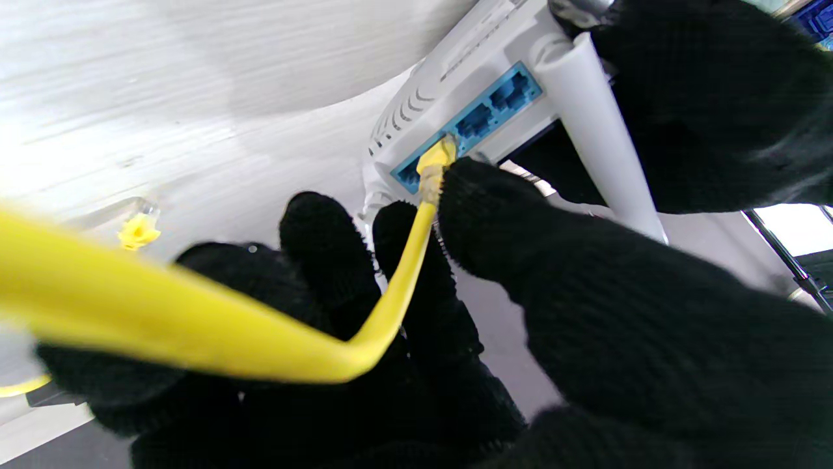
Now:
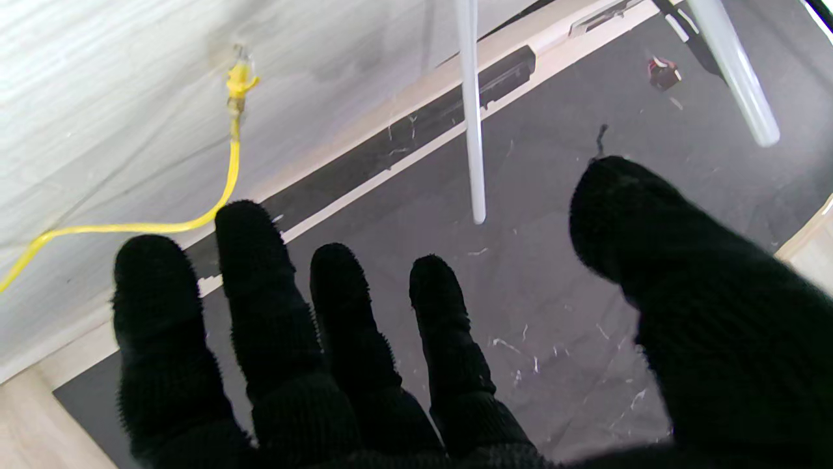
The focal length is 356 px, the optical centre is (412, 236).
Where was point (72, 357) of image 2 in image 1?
out of view
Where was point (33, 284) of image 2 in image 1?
out of view
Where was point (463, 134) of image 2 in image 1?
hidden
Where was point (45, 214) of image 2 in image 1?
out of view
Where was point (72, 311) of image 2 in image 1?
out of view
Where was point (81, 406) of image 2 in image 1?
out of view
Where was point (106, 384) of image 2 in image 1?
out of view
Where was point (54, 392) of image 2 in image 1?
out of view
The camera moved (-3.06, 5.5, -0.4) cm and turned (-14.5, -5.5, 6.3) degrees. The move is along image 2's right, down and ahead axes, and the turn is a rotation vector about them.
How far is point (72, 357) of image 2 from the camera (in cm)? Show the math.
Same point in image 1: out of view, so can't triangulate
Depth ≈ 44.6 cm
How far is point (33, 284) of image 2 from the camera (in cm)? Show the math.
Same point in image 1: out of view, so can't triangulate
Depth ≈ 28.9 cm
